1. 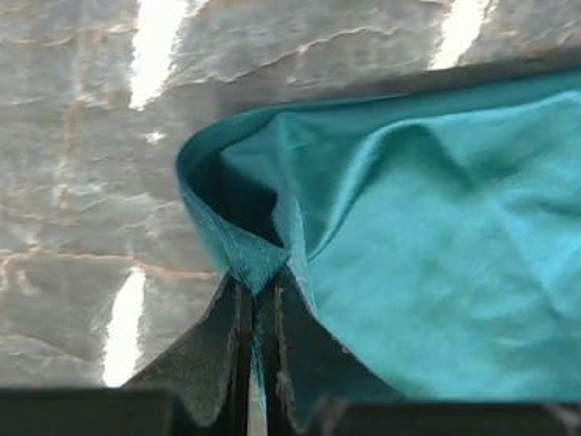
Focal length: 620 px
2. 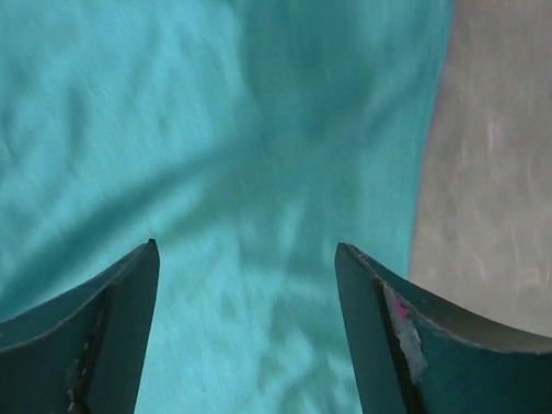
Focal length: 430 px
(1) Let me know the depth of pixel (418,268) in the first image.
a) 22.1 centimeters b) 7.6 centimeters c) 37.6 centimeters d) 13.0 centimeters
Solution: a
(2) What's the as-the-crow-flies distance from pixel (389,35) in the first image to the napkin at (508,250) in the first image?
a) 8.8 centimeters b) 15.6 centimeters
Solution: a
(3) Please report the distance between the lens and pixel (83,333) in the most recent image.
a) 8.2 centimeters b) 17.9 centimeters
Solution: a
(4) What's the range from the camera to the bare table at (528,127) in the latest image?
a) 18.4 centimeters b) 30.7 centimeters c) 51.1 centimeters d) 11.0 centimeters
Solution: a
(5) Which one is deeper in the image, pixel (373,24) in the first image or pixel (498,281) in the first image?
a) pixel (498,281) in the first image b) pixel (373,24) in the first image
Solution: a
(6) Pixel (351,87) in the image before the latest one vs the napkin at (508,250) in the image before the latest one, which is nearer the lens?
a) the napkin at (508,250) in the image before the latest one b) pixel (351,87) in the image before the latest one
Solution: b
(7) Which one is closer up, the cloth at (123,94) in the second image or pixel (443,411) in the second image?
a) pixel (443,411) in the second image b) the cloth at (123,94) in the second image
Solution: a
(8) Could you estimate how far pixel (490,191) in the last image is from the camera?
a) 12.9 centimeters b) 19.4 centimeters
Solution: b
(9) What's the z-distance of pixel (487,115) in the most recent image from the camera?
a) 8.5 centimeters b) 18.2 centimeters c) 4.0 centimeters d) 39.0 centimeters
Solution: b
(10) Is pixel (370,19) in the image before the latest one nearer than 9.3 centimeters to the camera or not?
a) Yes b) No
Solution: b
